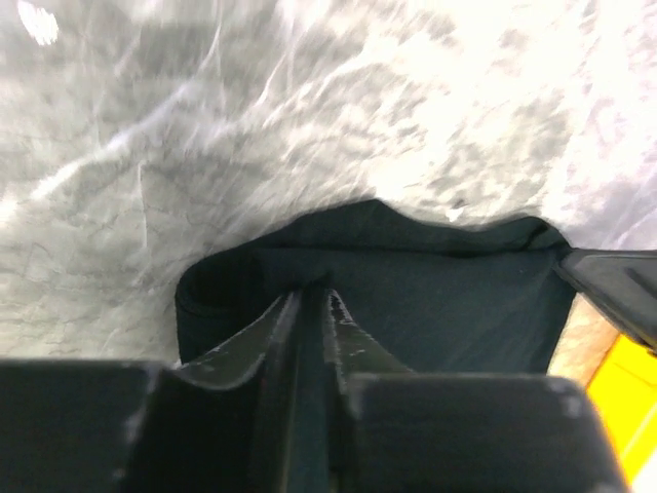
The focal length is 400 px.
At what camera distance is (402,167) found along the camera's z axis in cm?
17.5

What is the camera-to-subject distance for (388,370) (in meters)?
0.077

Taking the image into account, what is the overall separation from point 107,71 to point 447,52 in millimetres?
125

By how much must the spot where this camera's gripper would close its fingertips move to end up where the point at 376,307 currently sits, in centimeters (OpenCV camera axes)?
(2.9, 1.0, 4.0)

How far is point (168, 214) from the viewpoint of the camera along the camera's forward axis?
0.130 metres

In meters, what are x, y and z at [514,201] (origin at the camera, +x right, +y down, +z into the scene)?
(0.109, -0.027, 0.232)

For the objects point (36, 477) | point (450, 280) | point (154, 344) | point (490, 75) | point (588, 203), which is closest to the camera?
point (36, 477)

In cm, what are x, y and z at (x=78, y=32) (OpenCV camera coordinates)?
(-6.2, -5.4, 9.9)

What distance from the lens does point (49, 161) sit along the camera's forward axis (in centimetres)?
10.7

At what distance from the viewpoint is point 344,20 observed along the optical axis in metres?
0.134

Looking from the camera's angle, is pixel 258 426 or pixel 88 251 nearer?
pixel 258 426

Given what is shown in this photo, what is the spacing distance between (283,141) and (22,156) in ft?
0.248

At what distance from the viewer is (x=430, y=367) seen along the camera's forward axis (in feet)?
0.779

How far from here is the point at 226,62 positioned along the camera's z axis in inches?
4.73

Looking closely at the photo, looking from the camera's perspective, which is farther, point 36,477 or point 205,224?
point 205,224

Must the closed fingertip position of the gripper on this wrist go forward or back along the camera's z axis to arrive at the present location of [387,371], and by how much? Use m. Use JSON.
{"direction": "back", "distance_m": 0.073}

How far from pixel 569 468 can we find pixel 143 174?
124 mm

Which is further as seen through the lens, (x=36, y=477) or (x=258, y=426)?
(x=258, y=426)

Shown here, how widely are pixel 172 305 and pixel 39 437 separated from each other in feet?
0.394

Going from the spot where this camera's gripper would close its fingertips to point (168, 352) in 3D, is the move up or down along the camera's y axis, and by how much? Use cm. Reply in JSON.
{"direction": "down", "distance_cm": 2.2}

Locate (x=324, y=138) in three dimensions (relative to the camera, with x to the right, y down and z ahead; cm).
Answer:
(-0.1, -4.1, 14.9)

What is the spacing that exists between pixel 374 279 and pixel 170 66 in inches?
4.50

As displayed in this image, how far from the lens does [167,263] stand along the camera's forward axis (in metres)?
0.137

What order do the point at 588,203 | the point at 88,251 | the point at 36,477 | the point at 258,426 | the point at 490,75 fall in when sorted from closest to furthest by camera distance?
the point at 36,477, the point at 258,426, the point at 88,251, the point at 490,75, the point at 588,203

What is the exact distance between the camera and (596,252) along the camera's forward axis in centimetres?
24.9

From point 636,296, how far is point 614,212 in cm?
10.3

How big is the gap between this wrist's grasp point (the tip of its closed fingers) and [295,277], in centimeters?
1.1
